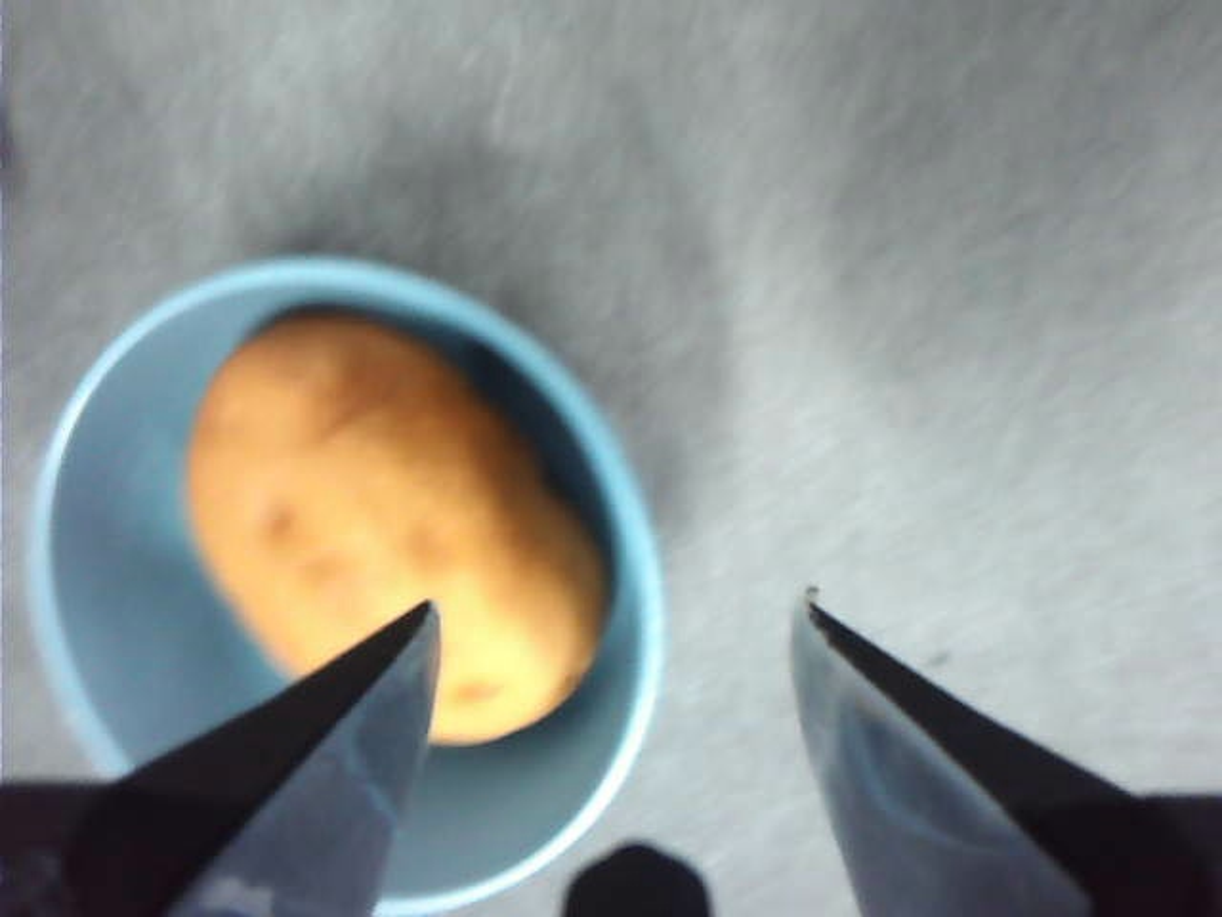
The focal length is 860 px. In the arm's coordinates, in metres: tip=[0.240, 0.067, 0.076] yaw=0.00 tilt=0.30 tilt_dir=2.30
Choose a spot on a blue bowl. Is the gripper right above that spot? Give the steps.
Blue bowl: pixel (149, 660)
Where the gripper would land: (639, 599)
Gap right in the picture ≈ -0.105 m
Gap up in the picture ≈ -0.025 m
Picture right, in the arm's axes = (cos(yaw), sin(yaw)) = (cos(0.00), sin(0.00)) = (1.000, 0.000)
Picture up, in the arm's axes = (-sin(yaw), cos(yaw)) = (0.000, 1.000)
Move = gap right × picture right + gap up × picture up = -0.105 × (1.000, 0.000) + (-0.025) × (0.000, 1.000) = (-0.105, -0.025) m
Target = tip + move = (0.240, 0.067) + (-0.105, -0.025) = (0.135, 0.042) m
Distance to move = √((-0.105)² + (-0.025)²) = 0.108 m
Lined up (within 0.02 m)? 0.108 ≥ 0.02, so no
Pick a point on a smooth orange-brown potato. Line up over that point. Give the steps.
Smooth orange-brown potato: pixel (363, 488)
Where the gripper would land: (639, 599)
Gap right in the picture ≈ -0.048 m
Gap up in the picture ≈ 0.017 m
Picture right, in the arm's axes = (cos(yaw), sin(yaw)) = (cos(0.00), sin(0.00)) = (1.000, 0.000)
Picture up, in the arm's axes = (-sin(yaw), cos(yaw)) = (0.000, 1.000)
Move = gap right × picture right + gap up × picture up = -0.048 × (1.000, 0.000) + 0.017 × (0.000, 1.000) = (-0.048, 0.017) m
Target = tip + move = (0.240, 0.067) + (-0.048, 0.017) = (0.192, 0.084) m
Distance to move = √((-0.048)² + 0.017²) = 0.051 m
Lined up already (within 0.02 m)? 0.051 ≥ 0.02, so no
